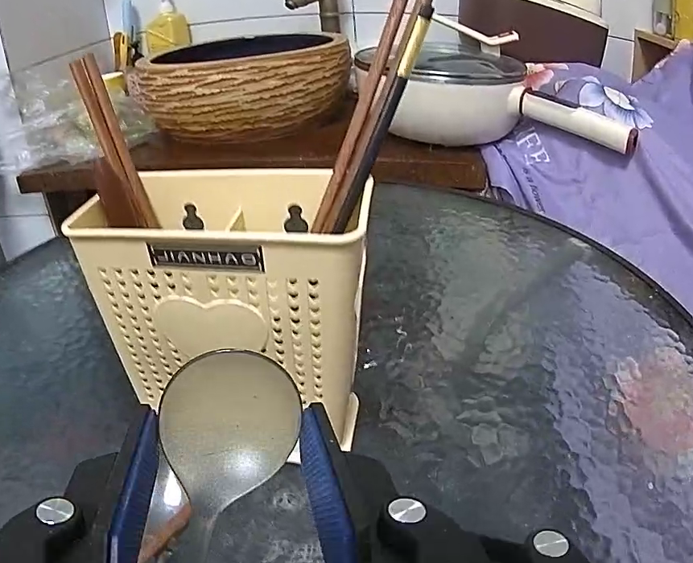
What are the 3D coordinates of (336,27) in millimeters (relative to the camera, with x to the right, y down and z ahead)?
(4, -525, 940)

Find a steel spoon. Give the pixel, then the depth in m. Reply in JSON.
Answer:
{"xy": [228, 414], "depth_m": 0.119}

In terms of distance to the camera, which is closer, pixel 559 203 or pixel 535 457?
pixel 535 457

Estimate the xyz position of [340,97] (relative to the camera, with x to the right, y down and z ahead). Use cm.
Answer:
(0.1, -31.6, 82.0)

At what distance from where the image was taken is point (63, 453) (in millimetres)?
275

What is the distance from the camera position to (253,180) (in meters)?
0.257

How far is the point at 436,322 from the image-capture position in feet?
1.313

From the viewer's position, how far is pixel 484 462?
0.285 meters

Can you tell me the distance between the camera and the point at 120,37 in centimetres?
95.8

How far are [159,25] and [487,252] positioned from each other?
0.876 meters

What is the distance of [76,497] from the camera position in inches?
2.98

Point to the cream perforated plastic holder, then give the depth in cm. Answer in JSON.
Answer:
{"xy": [228, 302], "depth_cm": 21.7}

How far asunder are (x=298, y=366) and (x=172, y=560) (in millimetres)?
127

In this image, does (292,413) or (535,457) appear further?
(535,457)

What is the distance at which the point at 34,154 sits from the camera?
729mm

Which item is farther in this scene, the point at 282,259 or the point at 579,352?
the point at 579,352

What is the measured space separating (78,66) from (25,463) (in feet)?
0.852

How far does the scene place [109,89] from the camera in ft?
2.709

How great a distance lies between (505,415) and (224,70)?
1.940 feet
